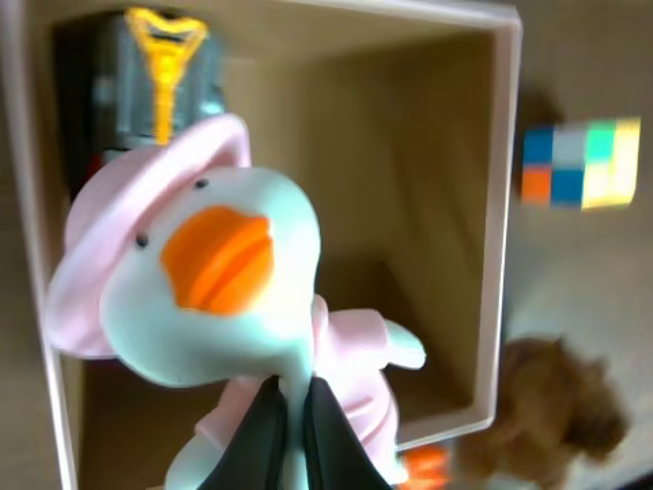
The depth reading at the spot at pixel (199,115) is 6.9 in.
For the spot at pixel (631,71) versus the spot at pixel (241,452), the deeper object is the spot at pixel (631,71).
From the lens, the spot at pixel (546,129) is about 13.5 in away.
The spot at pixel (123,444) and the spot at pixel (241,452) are 7.1 in apart.
